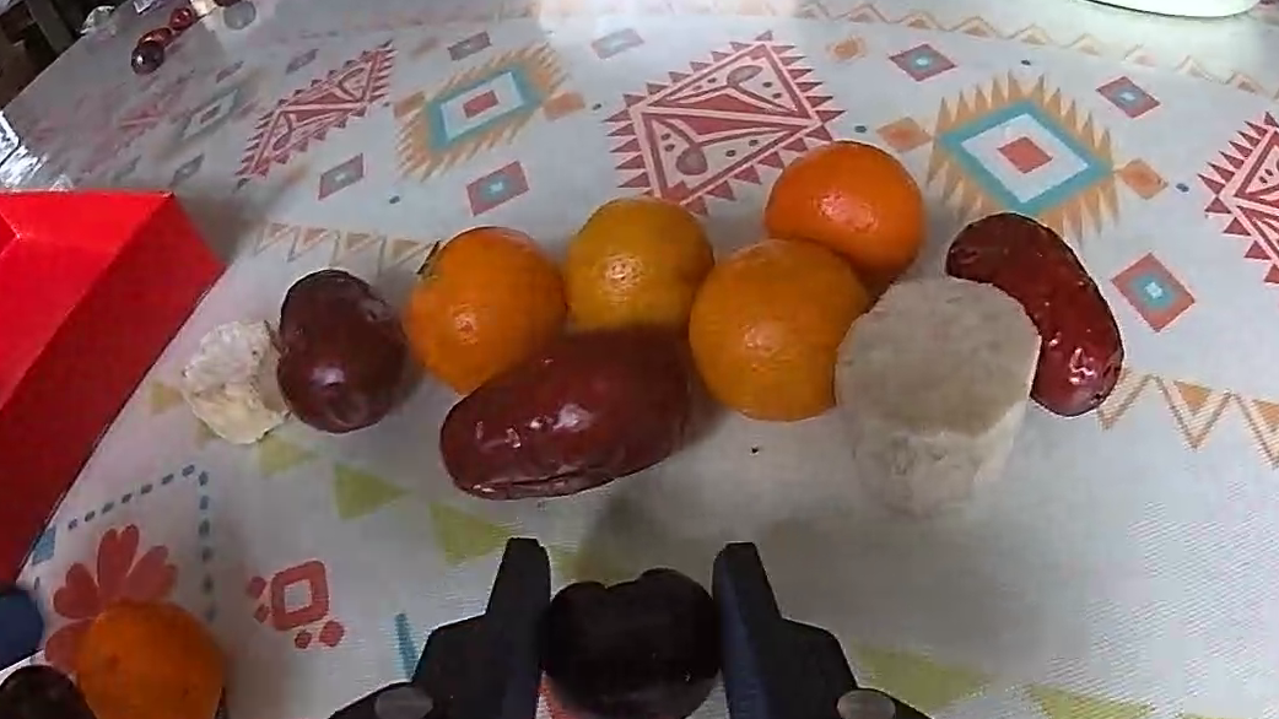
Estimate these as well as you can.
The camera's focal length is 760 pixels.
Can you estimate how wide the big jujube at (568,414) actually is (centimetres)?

2.7 cm

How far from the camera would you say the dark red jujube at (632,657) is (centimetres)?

10.4 cm

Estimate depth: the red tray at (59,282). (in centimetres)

26.2 cm

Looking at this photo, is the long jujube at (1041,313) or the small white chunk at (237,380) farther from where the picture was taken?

The small white chunk

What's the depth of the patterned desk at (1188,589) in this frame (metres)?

0.103 m

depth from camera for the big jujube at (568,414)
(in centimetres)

12.9 cm

